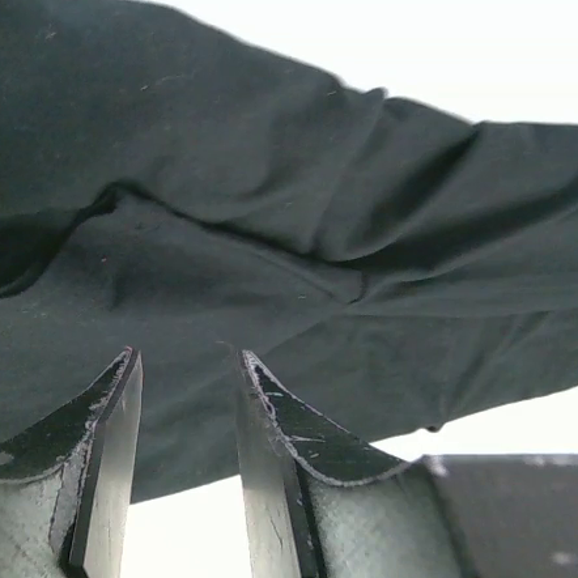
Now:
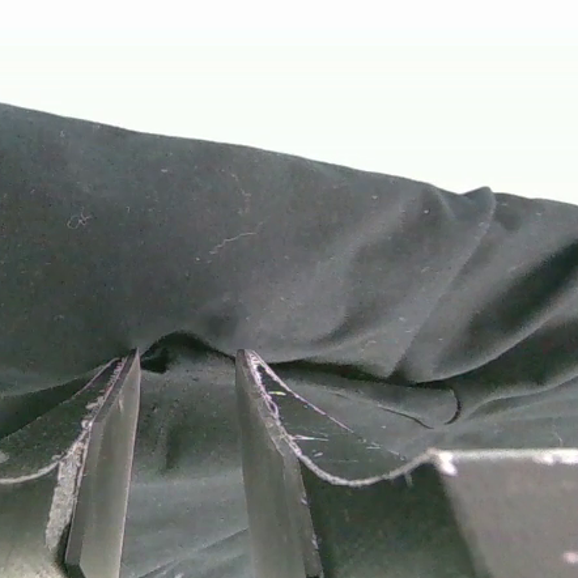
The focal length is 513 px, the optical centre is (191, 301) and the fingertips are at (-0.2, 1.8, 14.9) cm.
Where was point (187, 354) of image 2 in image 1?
[132, 196]
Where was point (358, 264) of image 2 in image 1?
[277, 125]
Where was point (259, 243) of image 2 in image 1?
[193, 87]
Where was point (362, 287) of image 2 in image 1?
[280, 147]
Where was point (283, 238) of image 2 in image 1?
[213, 87]
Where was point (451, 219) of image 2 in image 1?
[351, 101]
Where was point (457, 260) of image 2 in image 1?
[358, 136]
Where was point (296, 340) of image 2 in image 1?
[225, 191]
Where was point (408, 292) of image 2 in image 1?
[319, 155]
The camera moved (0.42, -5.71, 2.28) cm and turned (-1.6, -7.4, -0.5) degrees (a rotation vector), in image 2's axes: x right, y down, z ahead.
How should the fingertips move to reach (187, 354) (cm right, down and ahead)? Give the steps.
Same point in image 1: (132, 196)
Lens distortion: small
Corrected for the turn = (132, 196) rotated by (1.6, 7.4, 0.5) degrees = (199, 181)
Shift in y = 181 - 354 = -173 px
Pixels from centre = 181 - 301 = -120 px
Depth = (focal length * move down - pixels from centre * move ahead) / shift = (513 * (-5.71) - (-120) * 2.28) / (-173) = (-2929.23 - (-273.6)) / (-173) = -2655.63 / (-173) = 15.4 cm
Right of the camera = (x - centre x) * depth / focal length = (187 - 191) * 15.4 / 513 = -0.1 cm
Down from the camera = (y - centre y) * depth / focal length = (354 - 301) * 15.4 / 513 = 1.6 cm
From the fingertips = (right, down, depth) - fingertips = (-0.1, 1.6, 15.4) - (-0.2, 1.8, 14.9) = (0.1, -0.2, 0.5) cm
Between the fingers? yes
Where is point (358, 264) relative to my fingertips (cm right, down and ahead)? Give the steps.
Same point in image 1: (277, 125)
Lens distortion: small
Corrected for the turn = (277, 125) rotated by (1.6, 7.4, 0.5) degrees = (350, 104)
Shift in y = 104 - 264 = -160 px
Pixels from centre = 104 - 301 = -197 px
Depth = (focal length * move down - pixels from centre * move ahead) / shift = (513 * (-5.71) - (-197) * 2.28) / (-160) = (-2929.23 - (-449.16)) / (-160) = -2480.07 / (-160) = 15.5 cm
Right of the camera = (x - centre x) * depth / focal length = (358 - 191) * 15.5 / 513 = 5.0 cm
Down from the camera = (y - centre y) * depth / focal length = (264 - 301) * 15.5 / 513 = -1.1 cm
From the fingertips = (right, down, depth) - fingertips = (5.0, -1.1, 15.5) - (-0.2, 1.8, 14.9) = (5.2, -2.9, 0.6) cm
Between the fingers? no
